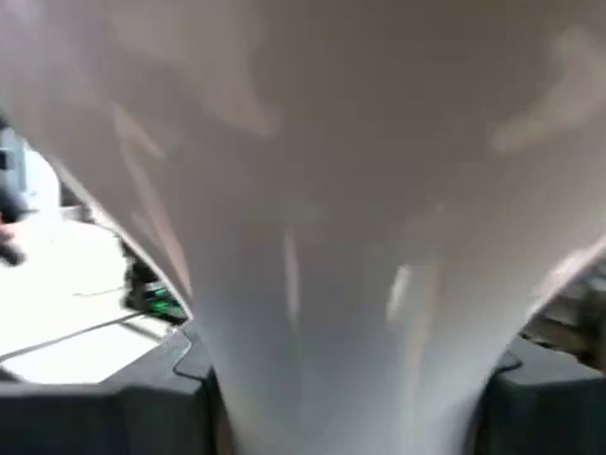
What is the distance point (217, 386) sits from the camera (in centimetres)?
6.5

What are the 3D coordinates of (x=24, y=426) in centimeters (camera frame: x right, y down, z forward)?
(-2.4, 1.7, 3.4)

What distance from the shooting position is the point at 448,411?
2.47 inches

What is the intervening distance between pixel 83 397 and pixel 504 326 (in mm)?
53

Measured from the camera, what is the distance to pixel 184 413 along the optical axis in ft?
0.171

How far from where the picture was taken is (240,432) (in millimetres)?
65

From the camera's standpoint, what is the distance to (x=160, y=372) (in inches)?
2.31

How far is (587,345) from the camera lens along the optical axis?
0.340 metres

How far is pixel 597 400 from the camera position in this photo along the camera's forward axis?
0.044m

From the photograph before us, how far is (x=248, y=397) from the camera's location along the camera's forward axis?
60 millimetres

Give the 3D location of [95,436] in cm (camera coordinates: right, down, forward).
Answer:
(-1.8, 1.8, 3.5)

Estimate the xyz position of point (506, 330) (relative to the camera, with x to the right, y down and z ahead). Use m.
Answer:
(0.029, 0.014, 0.059)

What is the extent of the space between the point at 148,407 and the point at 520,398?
0.156 ft

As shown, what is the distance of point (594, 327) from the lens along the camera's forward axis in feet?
1.112
